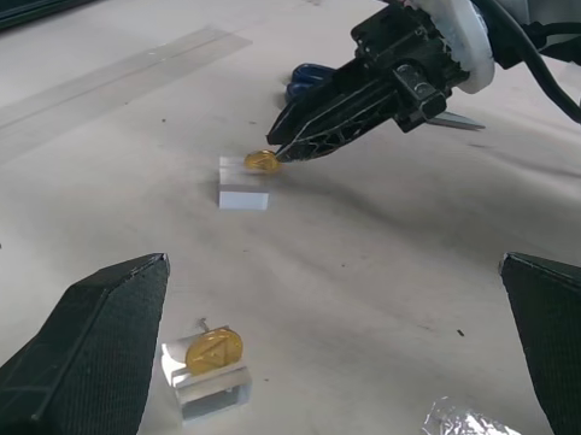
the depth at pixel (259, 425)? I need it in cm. 19.0 cm.
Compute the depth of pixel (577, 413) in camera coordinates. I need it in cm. 7.2 cm.
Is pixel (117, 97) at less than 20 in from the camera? Yes.
